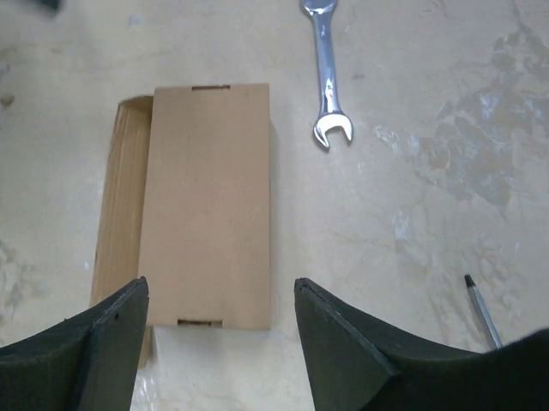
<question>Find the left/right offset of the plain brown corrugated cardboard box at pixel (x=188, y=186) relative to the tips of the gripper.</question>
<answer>26 millimeters left.</answer>
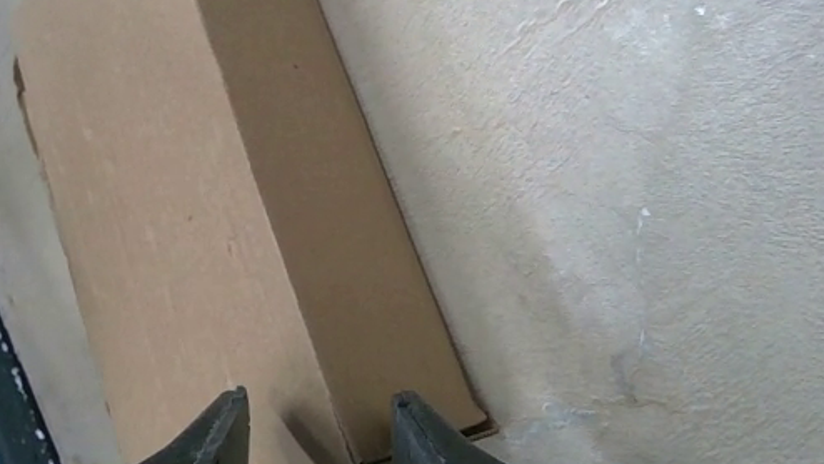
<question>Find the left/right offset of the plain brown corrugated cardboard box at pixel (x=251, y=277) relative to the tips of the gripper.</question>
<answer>16 millimeters left.</answer>
